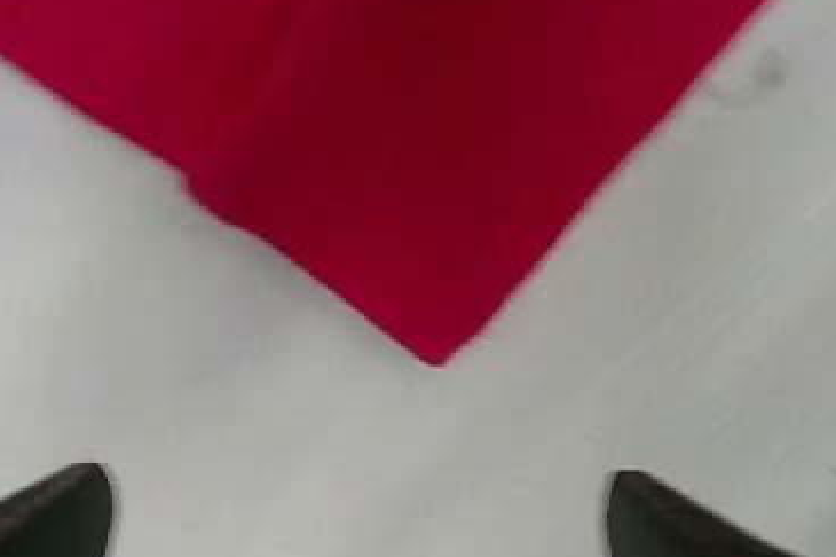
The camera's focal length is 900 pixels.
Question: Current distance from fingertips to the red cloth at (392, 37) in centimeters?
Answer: Roughly 9.4 centimeters.

